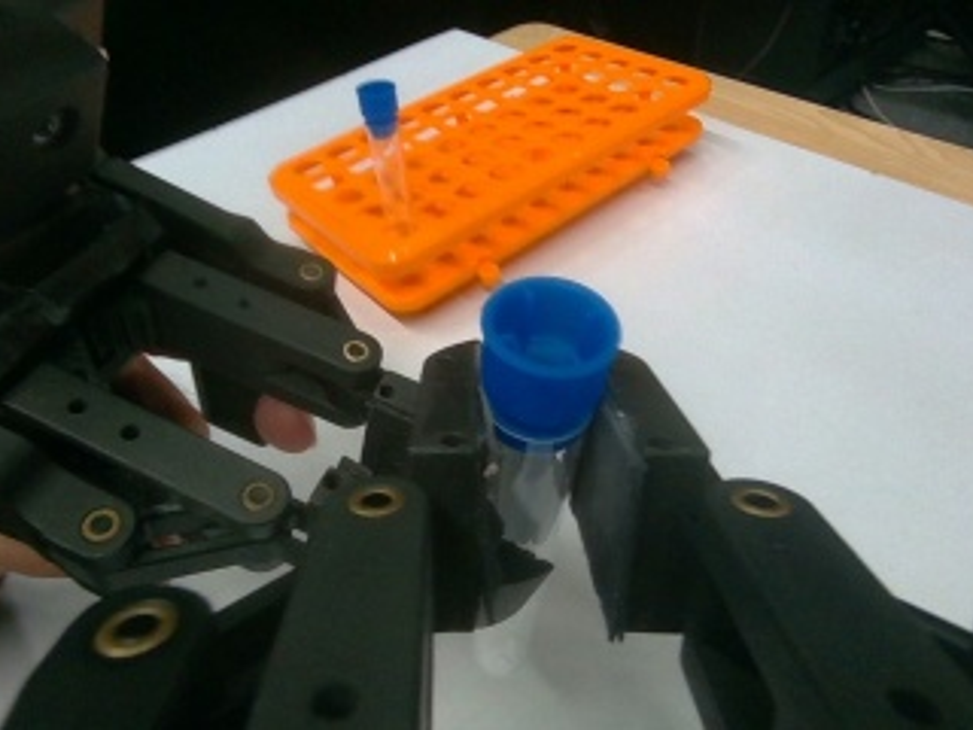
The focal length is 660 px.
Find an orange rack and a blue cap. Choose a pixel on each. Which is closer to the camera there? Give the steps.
Orange rack: pixel (539, 135), depth ~ 36.1 cm
Blue cap: pixel (551, 330), depth ~ 8.7 cm
Depths: 8.7 < 36.1
Closer: blue cap
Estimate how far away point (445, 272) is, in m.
0.329
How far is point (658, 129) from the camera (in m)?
0.397
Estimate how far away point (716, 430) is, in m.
0.270
